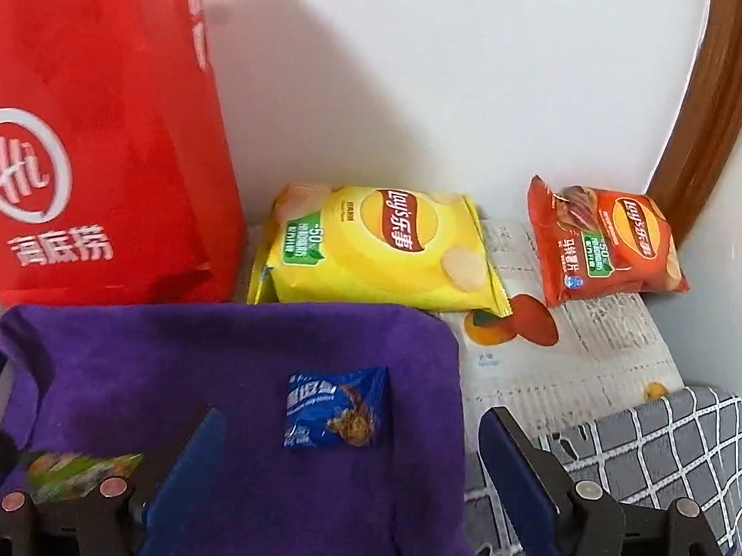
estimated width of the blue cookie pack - 4 cm
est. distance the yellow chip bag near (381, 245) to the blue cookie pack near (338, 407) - 12 cm
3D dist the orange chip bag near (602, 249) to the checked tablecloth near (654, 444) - 17 cm
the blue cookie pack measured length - 6 cm
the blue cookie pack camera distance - 22 cm
